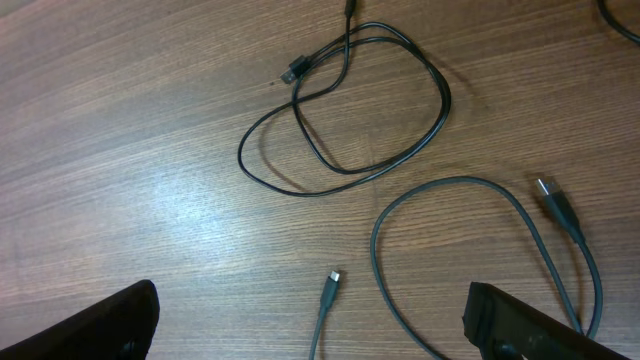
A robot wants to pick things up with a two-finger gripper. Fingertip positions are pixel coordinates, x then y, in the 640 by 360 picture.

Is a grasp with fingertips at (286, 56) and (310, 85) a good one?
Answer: Yes

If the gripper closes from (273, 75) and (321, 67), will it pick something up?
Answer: No

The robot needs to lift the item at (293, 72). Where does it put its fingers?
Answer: [[288, 59], [307, 83]]

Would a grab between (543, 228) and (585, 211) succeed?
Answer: Yes

